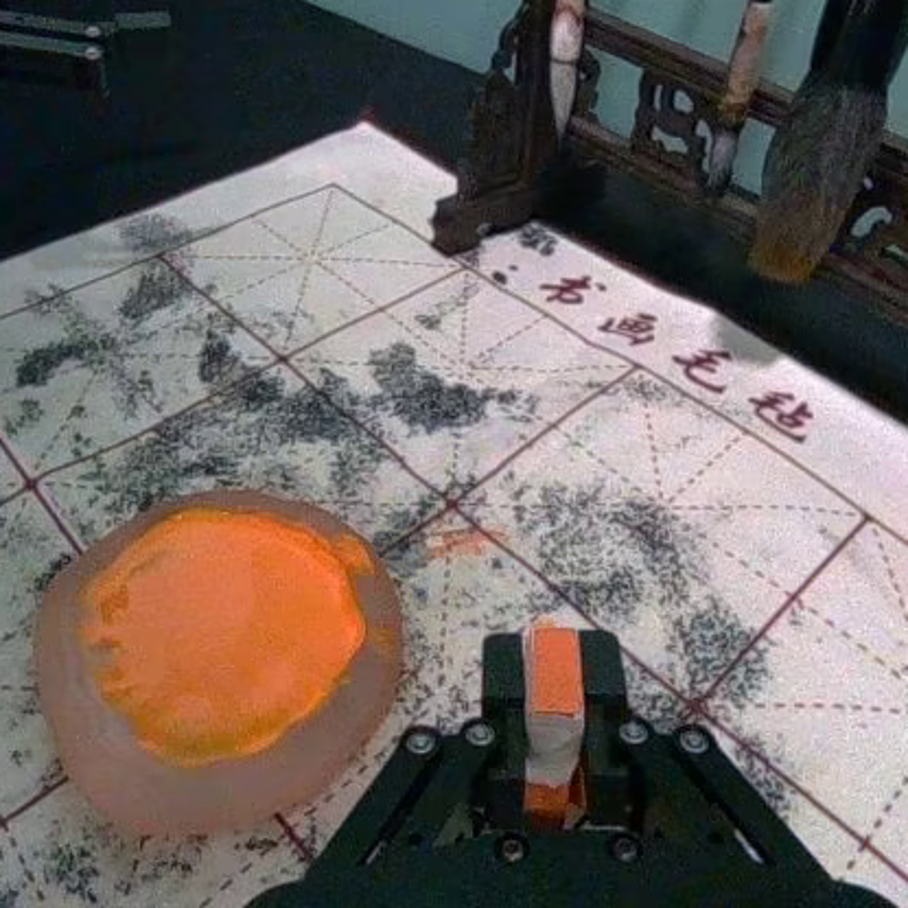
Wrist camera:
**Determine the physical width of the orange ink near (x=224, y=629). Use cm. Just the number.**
6.8

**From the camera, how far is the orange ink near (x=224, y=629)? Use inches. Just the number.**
9.0

